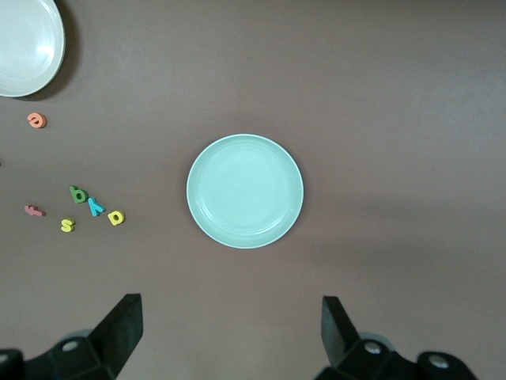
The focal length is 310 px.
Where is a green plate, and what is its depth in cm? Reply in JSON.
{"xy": [245, 188], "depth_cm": 54.0}
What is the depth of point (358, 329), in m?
0.58
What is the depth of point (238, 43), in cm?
49.6
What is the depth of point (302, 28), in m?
0.49
